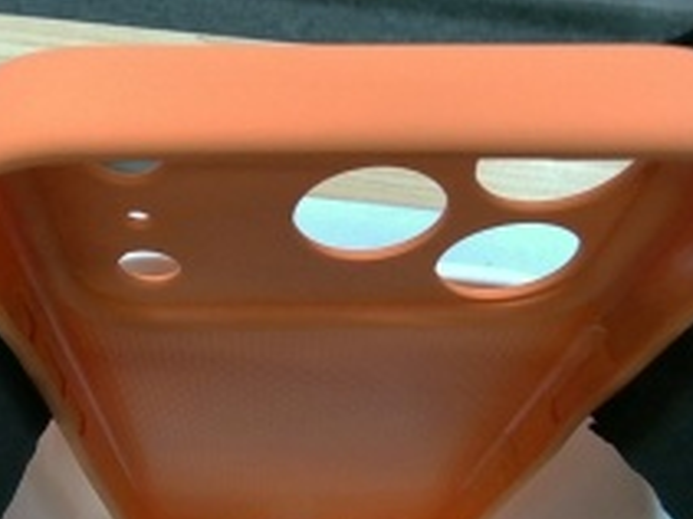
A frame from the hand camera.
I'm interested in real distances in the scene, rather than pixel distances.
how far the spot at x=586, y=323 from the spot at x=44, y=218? Roughly 6.2 cm.
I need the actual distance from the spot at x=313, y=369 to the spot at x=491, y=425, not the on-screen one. Roughly 3.4 cm.
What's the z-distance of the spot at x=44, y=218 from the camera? Roughly 6.6 cm.
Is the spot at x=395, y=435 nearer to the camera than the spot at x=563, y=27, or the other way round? The spot at x=395, y=435.
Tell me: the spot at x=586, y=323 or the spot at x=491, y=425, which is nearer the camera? The spot at x=586, y=323.
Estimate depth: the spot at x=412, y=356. Roughly 9.2 cm.
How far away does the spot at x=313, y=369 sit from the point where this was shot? Roughly 9.3 cm.
